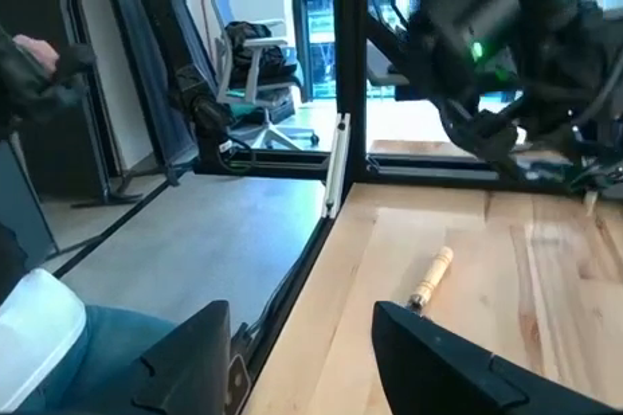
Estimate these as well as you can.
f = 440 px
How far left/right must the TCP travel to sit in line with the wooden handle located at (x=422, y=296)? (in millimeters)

Right: 143 mm.

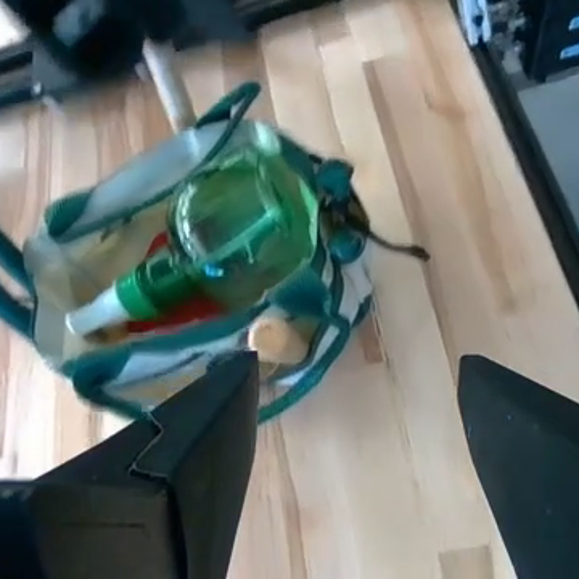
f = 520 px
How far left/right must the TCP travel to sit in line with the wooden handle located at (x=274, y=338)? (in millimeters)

Left: 29 mm.

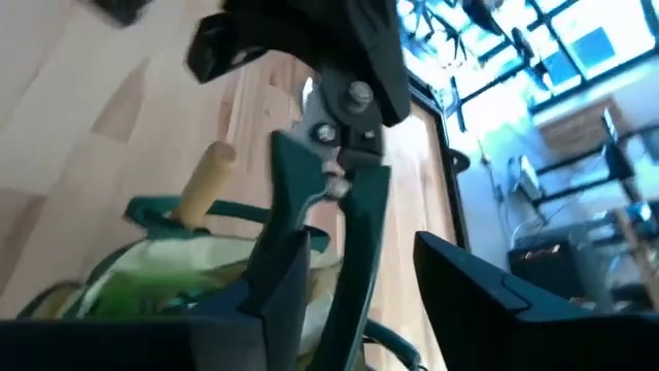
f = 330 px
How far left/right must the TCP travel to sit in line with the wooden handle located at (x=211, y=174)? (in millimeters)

Left: 73 mm.

